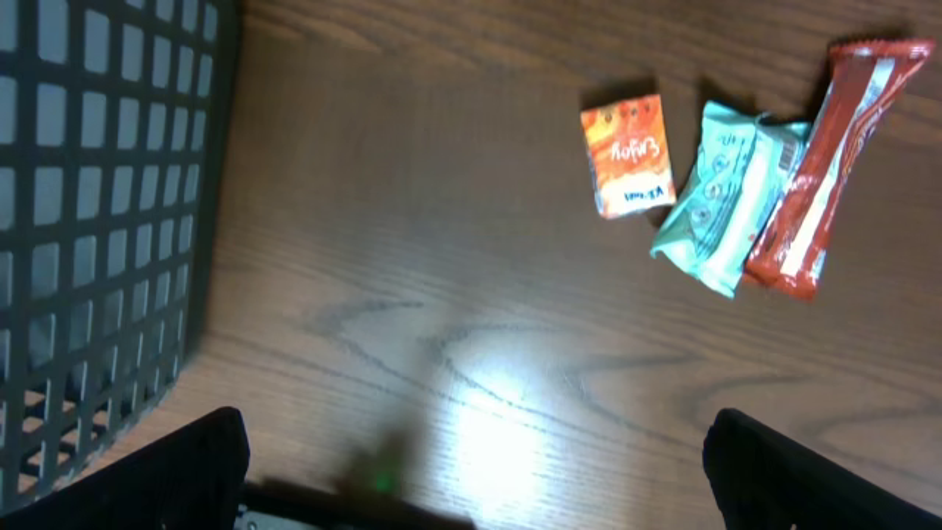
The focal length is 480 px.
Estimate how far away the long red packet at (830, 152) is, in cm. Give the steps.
Physical size ≈ 16.9 cm
Edge pixels: (767, 284), (885, 42)
Size in pixels = √((885 − 767)² + (284 − 42)²) = 269 px
Depth = focal length × physical size / size in pixels = 480 × 16.9 / 269 = 30.2 cm
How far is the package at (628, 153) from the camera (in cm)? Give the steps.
Physical size ≈ 7.3 cm
Edge pixels: (619, 102), (639, 211)
Size in pixels = √((639 − 619)² + (211 − 102)²) = 111 px
Depth = focal length × physical size / size in pixels = 480 × 7.3 / 111 = 31.6 cm
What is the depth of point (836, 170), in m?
0.308
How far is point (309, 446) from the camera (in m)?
0.420
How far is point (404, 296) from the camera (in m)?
0.386
